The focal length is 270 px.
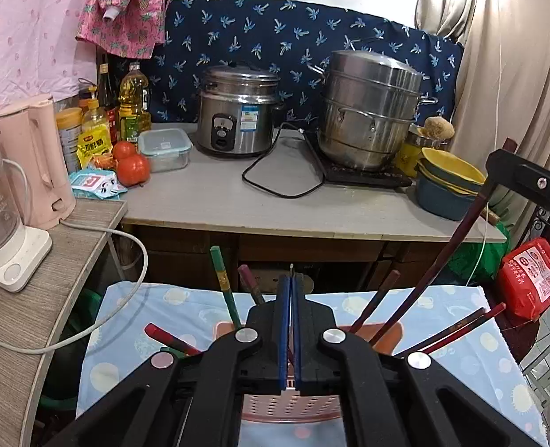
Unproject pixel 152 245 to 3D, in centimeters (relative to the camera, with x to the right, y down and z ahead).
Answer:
(-34.1, 6.3, 70.6)

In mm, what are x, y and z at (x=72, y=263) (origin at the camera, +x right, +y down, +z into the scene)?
(-338, 71, 359)

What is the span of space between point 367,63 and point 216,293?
61.7 centimetres

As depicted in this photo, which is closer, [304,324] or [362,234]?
[304,324]

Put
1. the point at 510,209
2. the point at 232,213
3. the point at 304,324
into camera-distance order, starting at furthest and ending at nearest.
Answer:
the point at 510,209, the point at 232,213, the point at 304,324

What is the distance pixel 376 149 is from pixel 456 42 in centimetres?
75.3

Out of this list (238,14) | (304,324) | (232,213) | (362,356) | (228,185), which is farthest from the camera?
(238,14)

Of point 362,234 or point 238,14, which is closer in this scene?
point 362,234

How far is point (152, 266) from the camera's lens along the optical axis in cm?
74.9

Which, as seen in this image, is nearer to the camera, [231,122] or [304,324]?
[304,324]

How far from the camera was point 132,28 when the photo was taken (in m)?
0.670

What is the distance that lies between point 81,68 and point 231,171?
66.3 centimetres

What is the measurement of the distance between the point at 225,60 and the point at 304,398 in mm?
1009

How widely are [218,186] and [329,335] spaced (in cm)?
61.7

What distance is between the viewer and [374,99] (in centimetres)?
60.6

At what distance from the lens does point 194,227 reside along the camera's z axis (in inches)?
21.26

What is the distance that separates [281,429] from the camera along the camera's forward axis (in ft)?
0.883

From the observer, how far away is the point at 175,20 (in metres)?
0.740

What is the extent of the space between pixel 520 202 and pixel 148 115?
5.281 feet

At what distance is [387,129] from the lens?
2.142 feet

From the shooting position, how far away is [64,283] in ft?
1.065

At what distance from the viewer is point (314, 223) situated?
58.5 centimetres

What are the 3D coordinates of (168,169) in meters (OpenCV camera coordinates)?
(-0.288, -0.141, 0.685)
